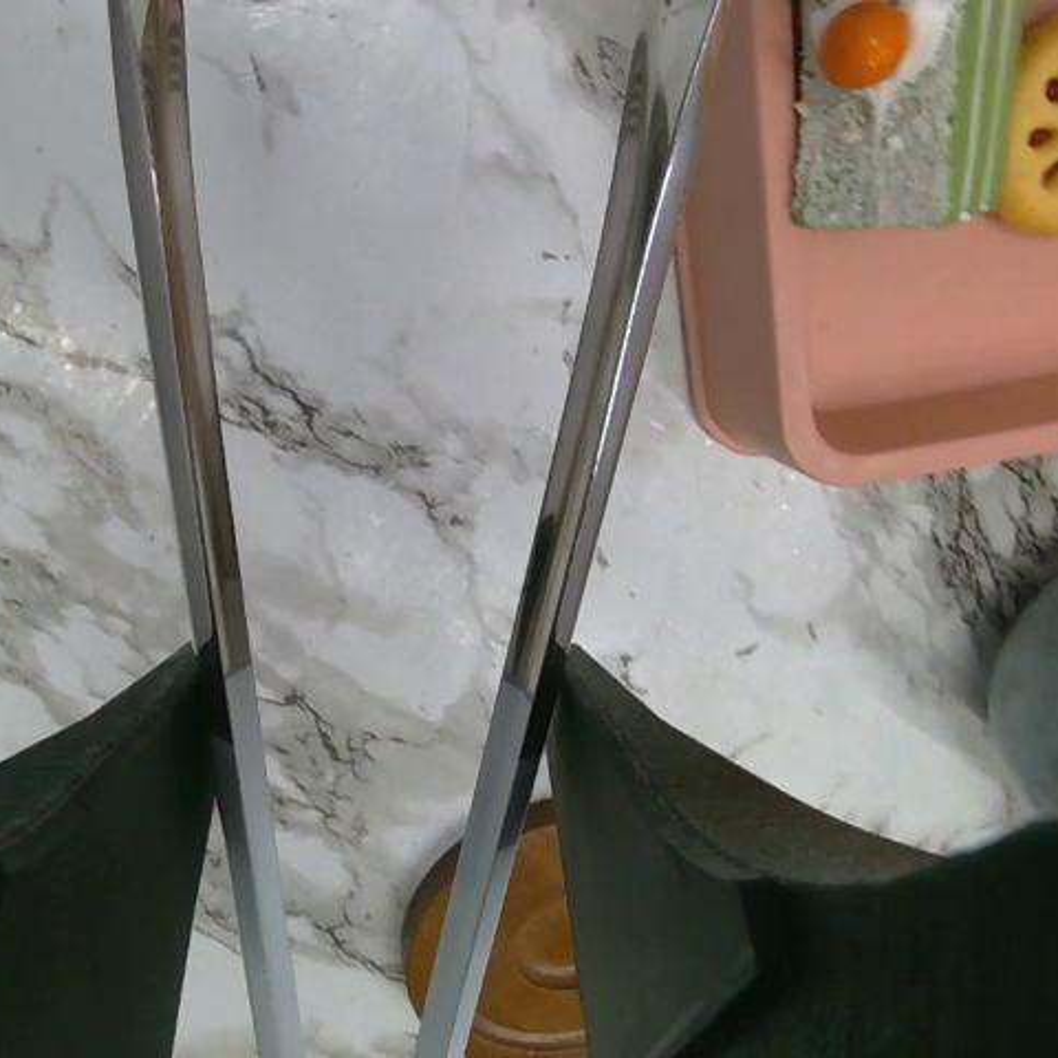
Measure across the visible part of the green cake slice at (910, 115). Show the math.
Actual size ≈ 3.6 cm
Opposite edges: (796, 115), (1008, 115)
Size in the image = 1008 - 796 = 212 px
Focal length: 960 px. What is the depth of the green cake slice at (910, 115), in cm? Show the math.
Distance from the camera = focal length * actual size / size in the image = 960 * 3.6 / 212 = 16.3 cm
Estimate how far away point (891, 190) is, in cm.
16.6
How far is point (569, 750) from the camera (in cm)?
12.3
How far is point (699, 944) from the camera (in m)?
0.067
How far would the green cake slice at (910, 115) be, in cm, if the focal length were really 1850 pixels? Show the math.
Distance from the camera = focal length * actual size / size in the image = 1850 * 3.6 / 212 = 31.4 cm
